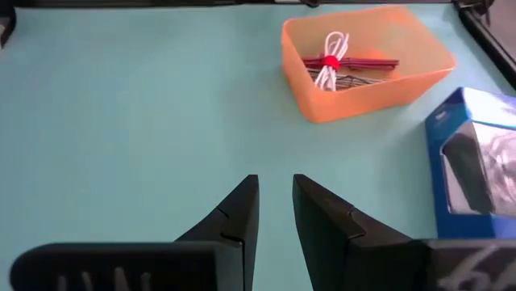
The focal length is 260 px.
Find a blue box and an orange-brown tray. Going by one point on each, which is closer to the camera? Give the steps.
Blue box: at (476, 153), depth ≈ 24.3 cm
Orange-brown tray: at (419, 77), depth ≈ 28.1 cm
Depths: 24.3 < 28.1
Closer to the camera: blue box
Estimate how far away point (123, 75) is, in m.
0.337
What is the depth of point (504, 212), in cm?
21.1
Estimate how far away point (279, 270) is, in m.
0.234
